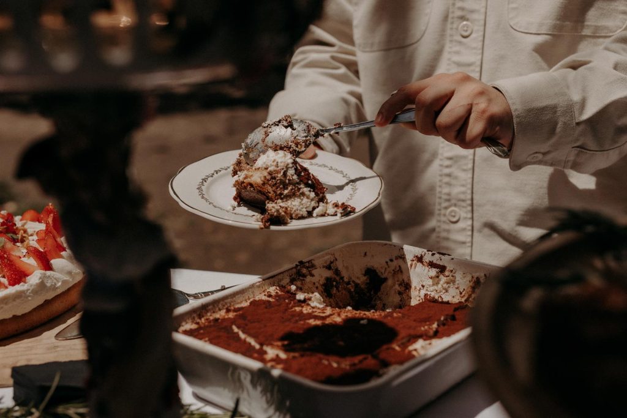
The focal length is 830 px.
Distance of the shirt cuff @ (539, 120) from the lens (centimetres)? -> 76.0 centimetres
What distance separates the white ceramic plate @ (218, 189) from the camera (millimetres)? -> 731 millimetres
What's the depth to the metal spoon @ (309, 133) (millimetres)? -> 791 millimetres
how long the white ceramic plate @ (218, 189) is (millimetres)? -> 186 millimetres
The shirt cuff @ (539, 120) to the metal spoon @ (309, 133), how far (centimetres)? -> 21.2 centimetres
